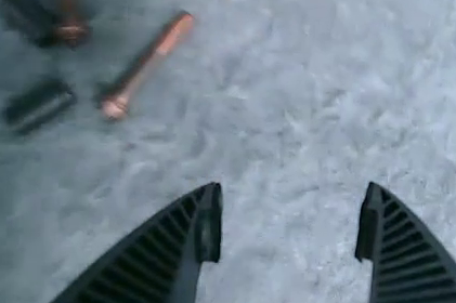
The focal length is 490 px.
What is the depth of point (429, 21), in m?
0.302
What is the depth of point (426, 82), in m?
0.294
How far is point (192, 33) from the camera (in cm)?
29.0
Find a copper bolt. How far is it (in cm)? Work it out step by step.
Pixel: (115, 104)
Edges: (107, 117), (186, 12)
Apparent size = √((186 − 107)² + (117 − 12)²) = 131 px
Real size ≈ 7.6 cm
Distance from the camera = focal length × real size / apparent size = 490 × 7.6 / 131 = 28.4 cm
